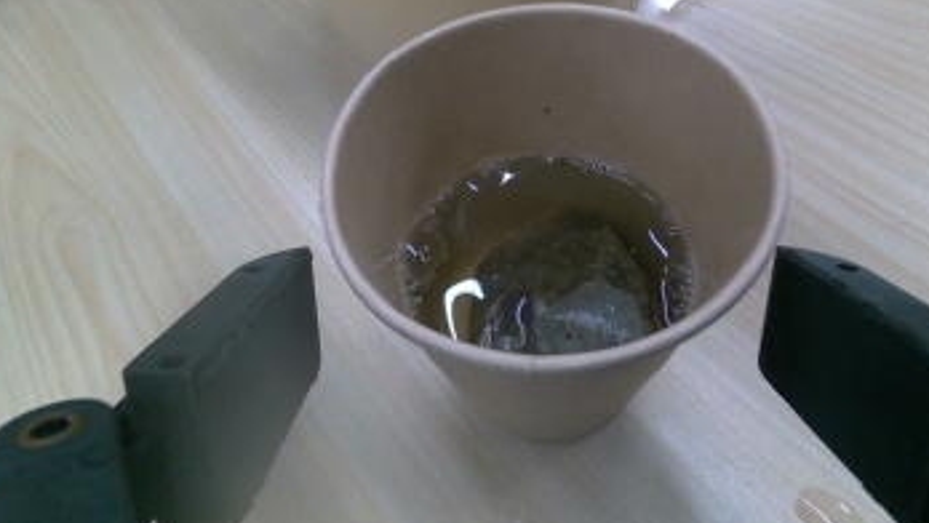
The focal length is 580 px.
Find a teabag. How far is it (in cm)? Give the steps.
Pixel: (564, 302)
Endpoints: (475, 301), (638, 269)
Size in the image = √((638 - 475)² + (301 - 269)²) = 166 px
Physical size ≈ 3.6 cm
Distance from the camera = focal length · physical size / size in the image = 580 · 3.6 / 166 = 12.6 cm
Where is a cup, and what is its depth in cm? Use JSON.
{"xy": [537, 78], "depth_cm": 12.3}
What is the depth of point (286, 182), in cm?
20.2
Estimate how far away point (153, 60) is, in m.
0.25
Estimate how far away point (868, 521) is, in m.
0.13
